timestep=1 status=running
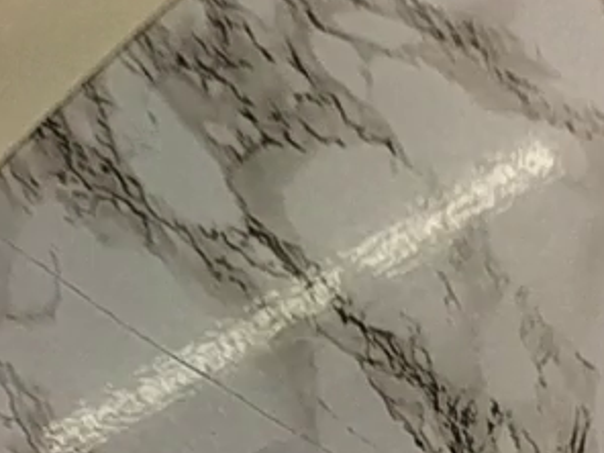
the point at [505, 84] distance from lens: 22.5 cm
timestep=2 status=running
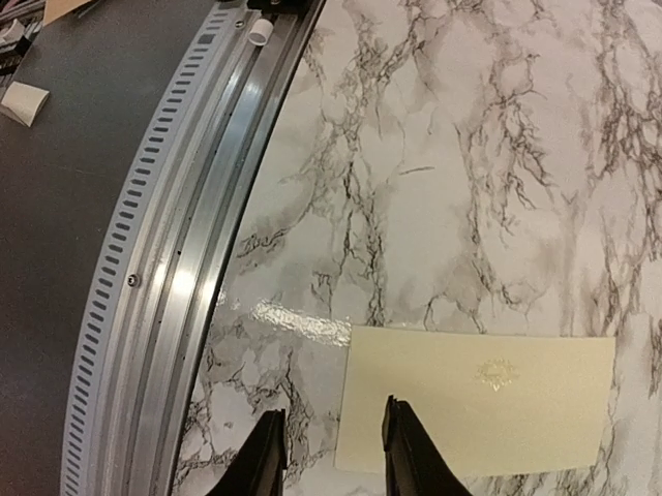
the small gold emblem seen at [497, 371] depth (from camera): 22.5 cm
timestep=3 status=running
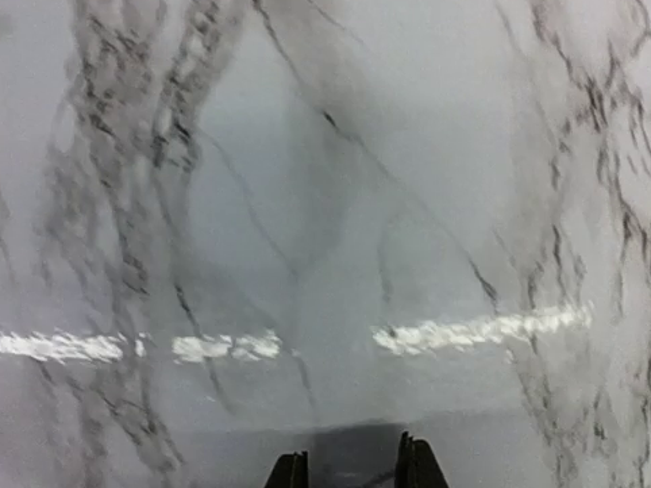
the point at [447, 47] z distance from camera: 10.6 cm
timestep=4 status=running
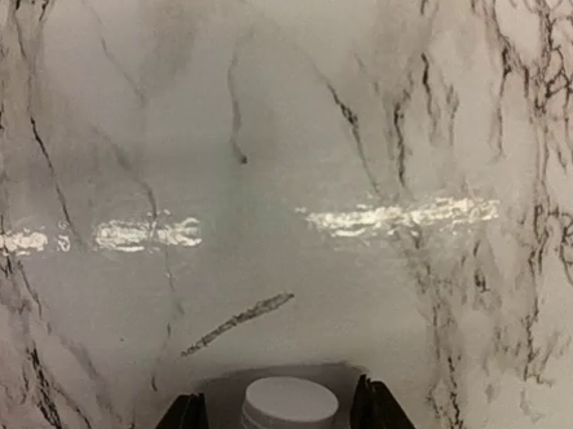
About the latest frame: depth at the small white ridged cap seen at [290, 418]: 8.6 cm
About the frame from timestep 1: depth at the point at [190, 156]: 23.1 cm
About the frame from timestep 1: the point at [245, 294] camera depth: 22.5 cm
